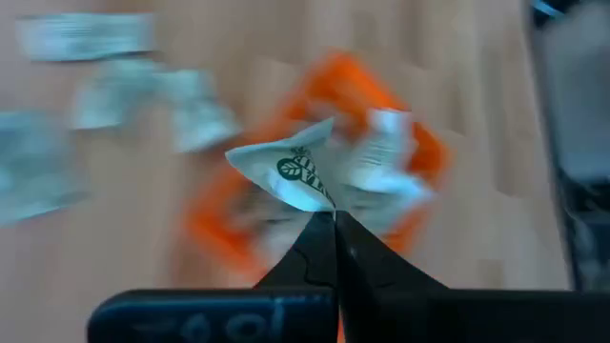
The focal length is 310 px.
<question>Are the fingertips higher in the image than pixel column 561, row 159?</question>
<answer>no</answer>
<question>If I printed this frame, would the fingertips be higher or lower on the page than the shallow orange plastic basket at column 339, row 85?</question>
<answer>lower</answer>
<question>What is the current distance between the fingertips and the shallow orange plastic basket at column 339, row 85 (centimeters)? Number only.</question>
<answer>15.7</answer>
